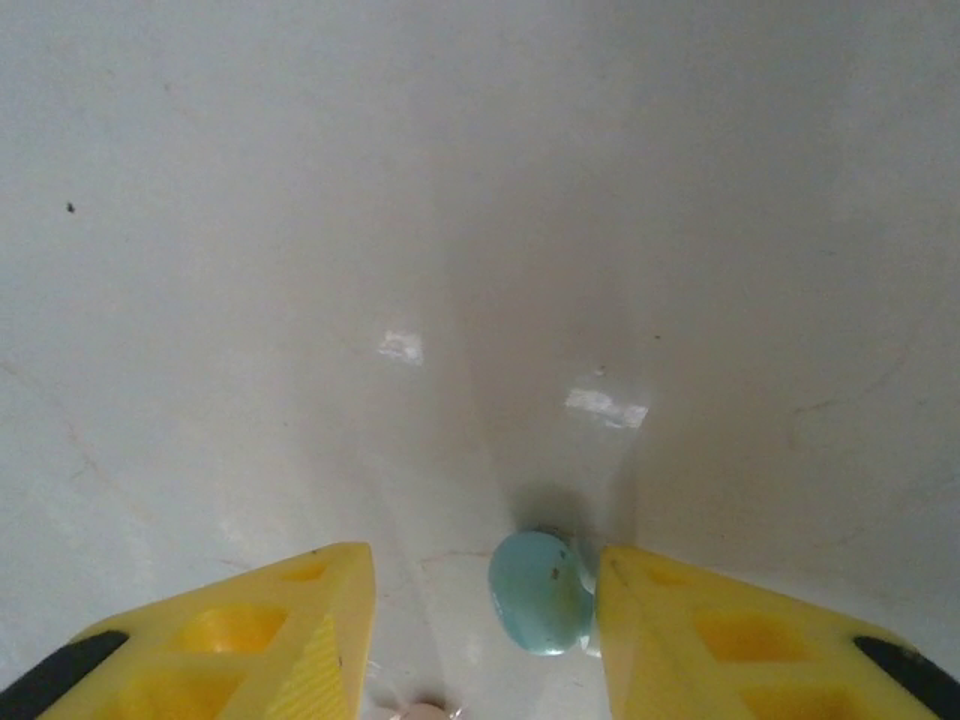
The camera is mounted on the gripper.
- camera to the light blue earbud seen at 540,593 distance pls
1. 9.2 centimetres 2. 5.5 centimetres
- 1.
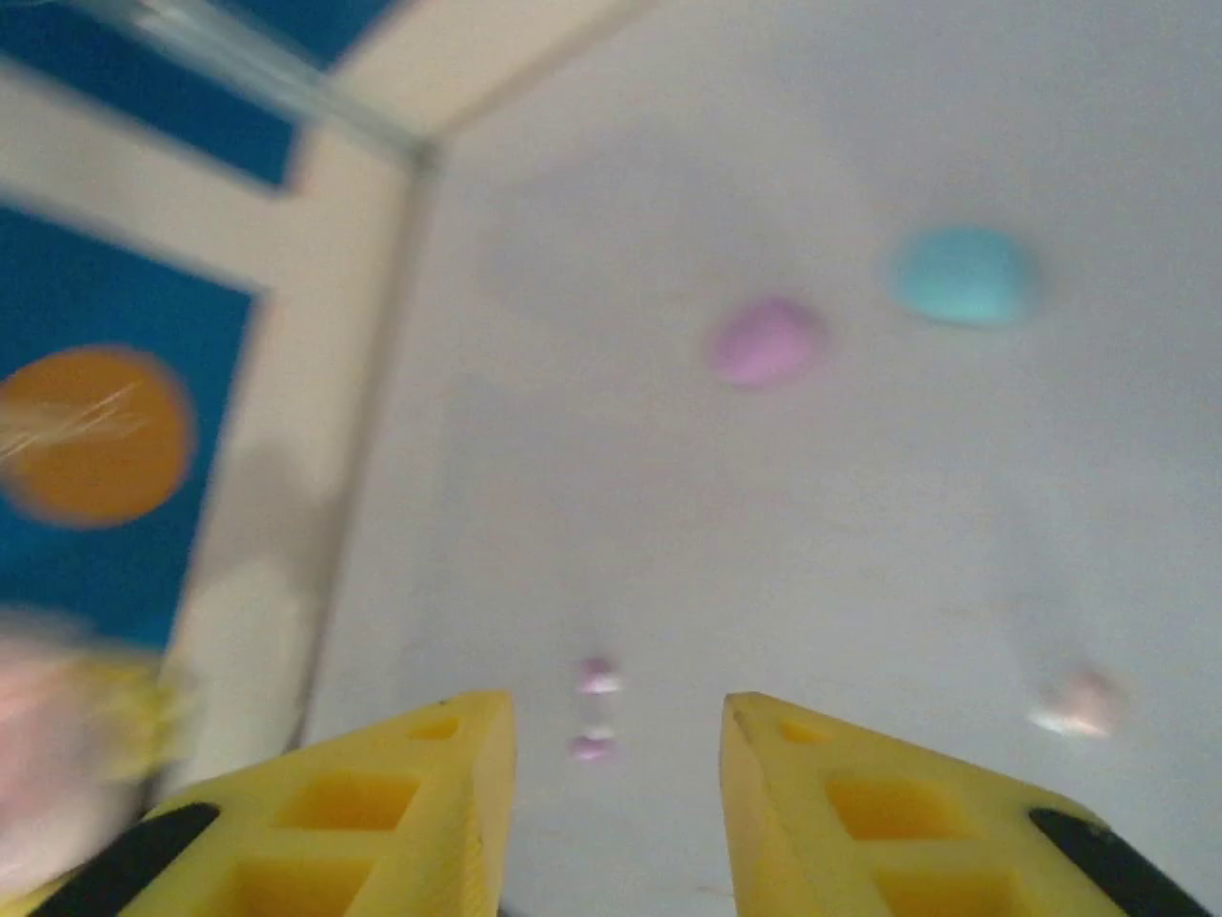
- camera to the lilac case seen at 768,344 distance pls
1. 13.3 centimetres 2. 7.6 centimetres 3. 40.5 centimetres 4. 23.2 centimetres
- 3.
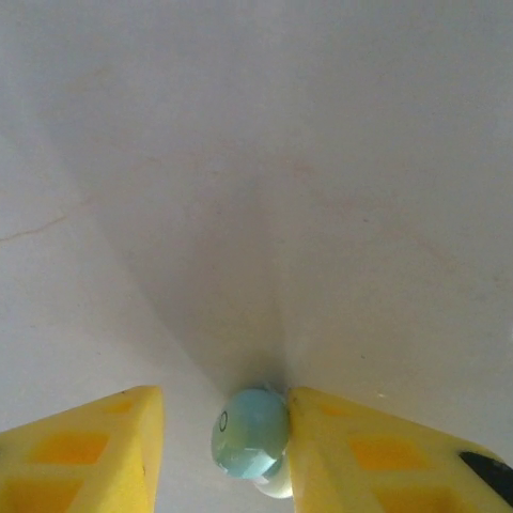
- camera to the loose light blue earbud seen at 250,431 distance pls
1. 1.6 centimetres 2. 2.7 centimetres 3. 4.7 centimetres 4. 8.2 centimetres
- 4.
